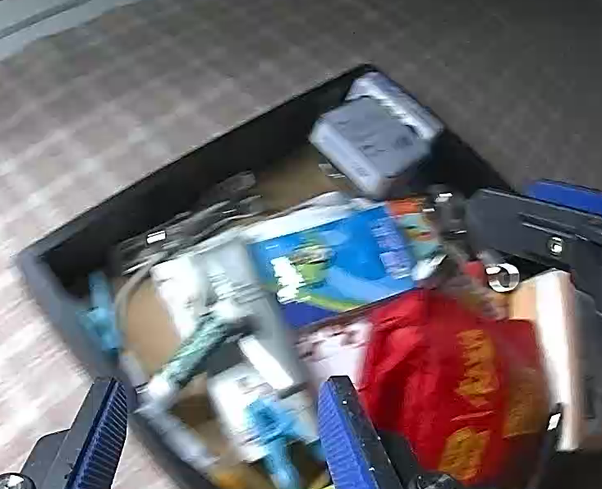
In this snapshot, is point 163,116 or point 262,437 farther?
point 163,116

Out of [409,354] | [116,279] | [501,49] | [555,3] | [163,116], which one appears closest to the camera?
[409,354]

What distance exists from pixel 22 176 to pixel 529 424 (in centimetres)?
34.5

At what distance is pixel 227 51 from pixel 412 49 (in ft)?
0.67

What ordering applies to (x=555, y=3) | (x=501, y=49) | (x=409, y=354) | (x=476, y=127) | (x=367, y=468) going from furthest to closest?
(x=555, y=3)
(x=501, y=49)
(x=476, y=127)
(x=409, y=354)
(x=367, y=468)

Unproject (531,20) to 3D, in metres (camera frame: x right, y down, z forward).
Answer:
(0.362, -0.335, 0.658)

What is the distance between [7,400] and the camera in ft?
0.75

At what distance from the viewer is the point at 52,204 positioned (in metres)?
0.30

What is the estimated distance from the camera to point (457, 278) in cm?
29.7

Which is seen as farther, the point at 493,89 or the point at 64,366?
the point at 493,89

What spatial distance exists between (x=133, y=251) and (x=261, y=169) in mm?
108

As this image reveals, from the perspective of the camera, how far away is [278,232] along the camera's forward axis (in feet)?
0.93

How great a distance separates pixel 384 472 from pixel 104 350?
0.20 m

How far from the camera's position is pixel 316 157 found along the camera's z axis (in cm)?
36.8

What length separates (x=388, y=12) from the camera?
529 millimetres

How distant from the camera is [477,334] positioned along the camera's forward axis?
0.787 feet

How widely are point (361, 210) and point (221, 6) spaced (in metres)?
0.28

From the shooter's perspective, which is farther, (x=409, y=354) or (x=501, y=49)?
(x=501, y=49)

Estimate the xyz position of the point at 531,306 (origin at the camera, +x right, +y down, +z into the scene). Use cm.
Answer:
(14.3, 3.7, 28.7)

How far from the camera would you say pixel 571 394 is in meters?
0.25

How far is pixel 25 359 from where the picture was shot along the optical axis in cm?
24.5

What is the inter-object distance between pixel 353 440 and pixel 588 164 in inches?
20.85

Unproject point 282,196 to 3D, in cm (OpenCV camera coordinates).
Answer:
(-1.3, -3.2, 34.0)
